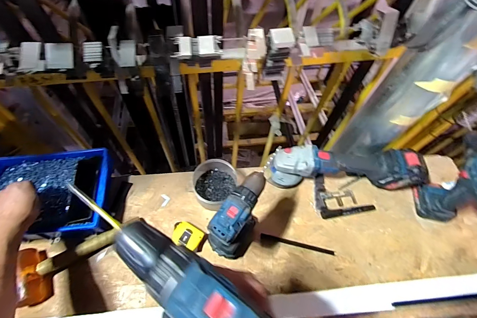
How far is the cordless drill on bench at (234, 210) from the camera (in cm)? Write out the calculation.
Endpoints: (254, 171), (233, 259)
Real size ~ 19.4 cm
Size in pixels = sqrt((254 - 233)**2 + (259 - 171)**2) = 90 px
Focal length ~ 270 px
Depth = focal length * real size / size in pixels = 270 * 19.4 / 90 = 58.2 cm
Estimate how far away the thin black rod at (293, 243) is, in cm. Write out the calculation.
Endpoints: (259, 236), (334, 252)
Real size ~ 18.5 cm
Size in pixels = sqrt((334 - 259)**2 + (252 - 236)**2) = 77 px
Depth = focal length * real size / size in pixels = 270 * 18.5 / 77 = 64.9 cm
